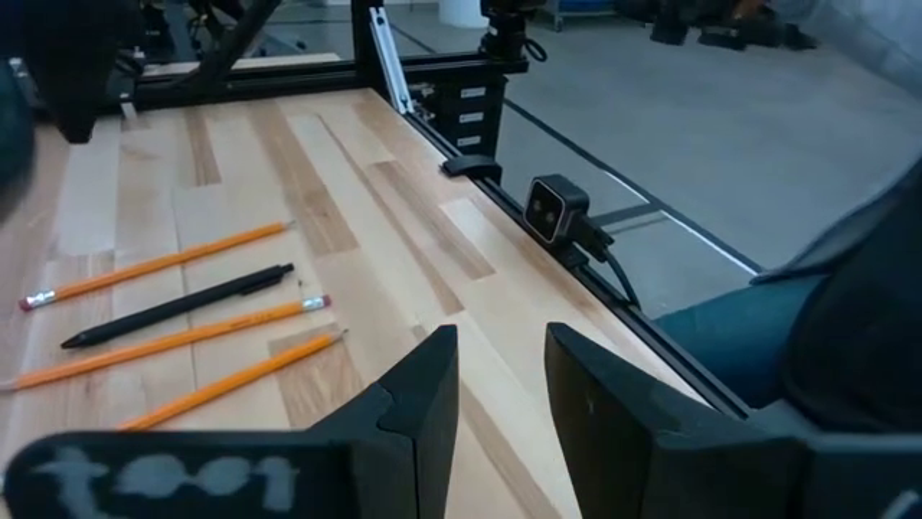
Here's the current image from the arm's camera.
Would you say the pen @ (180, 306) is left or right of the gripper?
left
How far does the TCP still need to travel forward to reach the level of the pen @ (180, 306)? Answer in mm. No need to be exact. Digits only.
188
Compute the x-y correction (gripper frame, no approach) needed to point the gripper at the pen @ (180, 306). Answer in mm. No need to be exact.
left: 203 / down: 79
